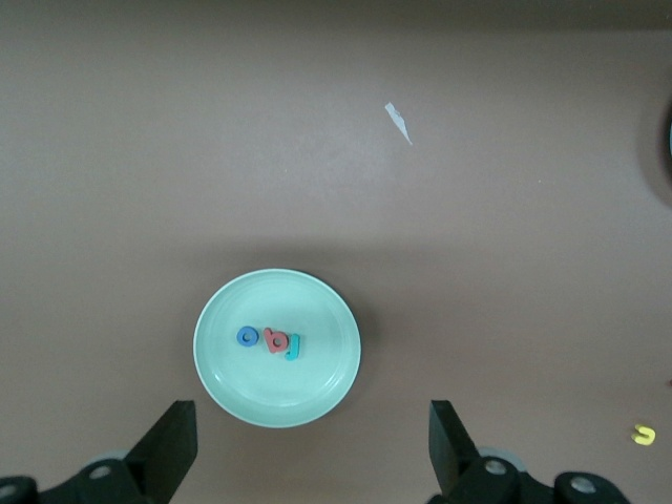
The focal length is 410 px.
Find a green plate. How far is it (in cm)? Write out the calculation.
Position in the image: (265, 389)
Endpoints: (193, 348), (359, 348)
Apparent size = 359 - 193 = 166 px
True size ≈ 19.9 cm
Distance from the camera = focal length · true size / apparent size = 410 · 19.9 / 166 = 49.2 cm
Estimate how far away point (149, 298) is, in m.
0.500
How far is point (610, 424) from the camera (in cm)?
53.5
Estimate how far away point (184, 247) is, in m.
0.493
